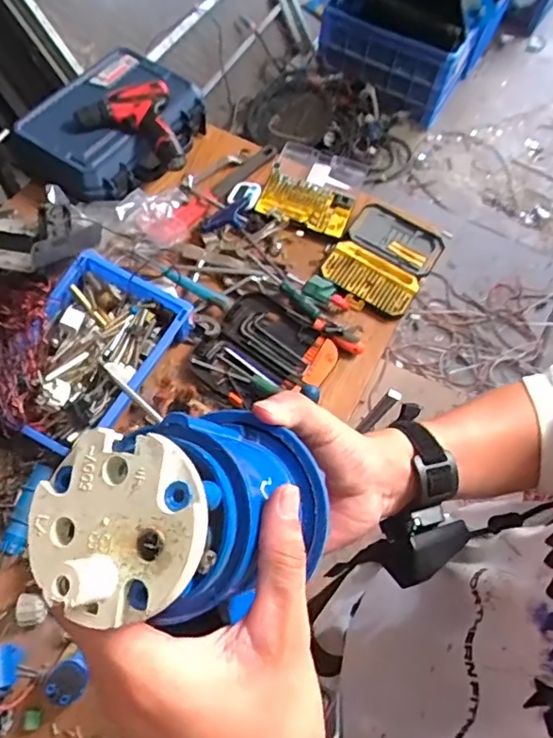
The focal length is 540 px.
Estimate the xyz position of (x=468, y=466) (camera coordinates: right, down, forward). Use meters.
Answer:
(0.139, 0.070, 0.387)

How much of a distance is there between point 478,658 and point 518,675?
0.106 feet

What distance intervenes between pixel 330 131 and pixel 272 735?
100.87 inches

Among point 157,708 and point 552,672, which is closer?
point 157,708

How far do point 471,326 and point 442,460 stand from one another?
1.84m

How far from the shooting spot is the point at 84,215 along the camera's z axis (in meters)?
1.03

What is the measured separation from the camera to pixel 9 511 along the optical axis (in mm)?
811

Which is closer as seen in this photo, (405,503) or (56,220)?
(405,503)

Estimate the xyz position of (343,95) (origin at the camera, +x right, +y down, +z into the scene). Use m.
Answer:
(0.320, -1.305, 2.559)

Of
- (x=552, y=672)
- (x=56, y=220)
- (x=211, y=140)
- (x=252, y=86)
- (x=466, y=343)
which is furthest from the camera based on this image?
(x=252, y=86)

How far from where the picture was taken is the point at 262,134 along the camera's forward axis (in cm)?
266.9

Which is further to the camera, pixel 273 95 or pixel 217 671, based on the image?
pixel 273 95

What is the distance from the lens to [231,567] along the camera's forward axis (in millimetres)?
207

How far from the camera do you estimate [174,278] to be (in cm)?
100.4

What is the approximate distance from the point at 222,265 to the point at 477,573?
822 mm

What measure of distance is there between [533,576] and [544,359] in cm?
190.4

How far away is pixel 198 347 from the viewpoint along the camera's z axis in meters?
0.97

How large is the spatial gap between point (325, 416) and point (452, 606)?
172 millimetres

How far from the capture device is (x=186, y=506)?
181 mm

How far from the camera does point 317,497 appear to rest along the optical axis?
26.8 cm

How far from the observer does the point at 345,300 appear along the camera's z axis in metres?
1.05

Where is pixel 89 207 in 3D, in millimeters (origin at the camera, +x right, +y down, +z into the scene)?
(-373, -321, 1067)

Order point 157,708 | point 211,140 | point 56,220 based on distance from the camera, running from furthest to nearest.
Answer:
point 211,140, point 56,220, point 157,708
